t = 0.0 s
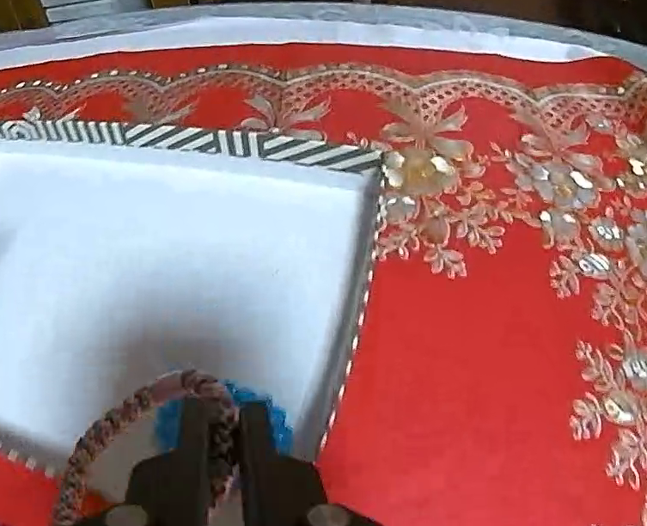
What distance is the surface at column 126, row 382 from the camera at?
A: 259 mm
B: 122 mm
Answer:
A: 259 mm
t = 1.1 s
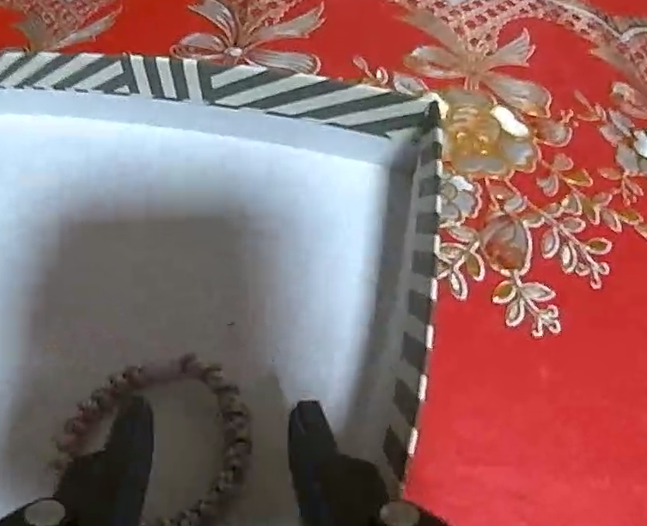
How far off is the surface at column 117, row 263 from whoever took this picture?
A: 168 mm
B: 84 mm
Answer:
A: 168 mm
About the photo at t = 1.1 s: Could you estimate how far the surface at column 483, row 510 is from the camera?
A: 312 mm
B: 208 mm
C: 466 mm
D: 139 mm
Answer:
D: 139 mm
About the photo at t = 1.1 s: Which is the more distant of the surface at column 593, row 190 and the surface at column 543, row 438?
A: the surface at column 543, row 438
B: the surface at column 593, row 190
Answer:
B: the surface at column 593, row 190
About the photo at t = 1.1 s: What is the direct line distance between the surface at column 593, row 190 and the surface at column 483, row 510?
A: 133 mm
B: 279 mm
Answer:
A: 133 mm
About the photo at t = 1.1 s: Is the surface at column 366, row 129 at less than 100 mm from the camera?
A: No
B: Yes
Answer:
A: No
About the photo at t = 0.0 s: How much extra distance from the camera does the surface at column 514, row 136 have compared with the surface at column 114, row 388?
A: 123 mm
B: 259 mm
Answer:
A: 123 mm
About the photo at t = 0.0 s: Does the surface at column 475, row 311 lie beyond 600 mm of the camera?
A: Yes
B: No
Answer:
B: No
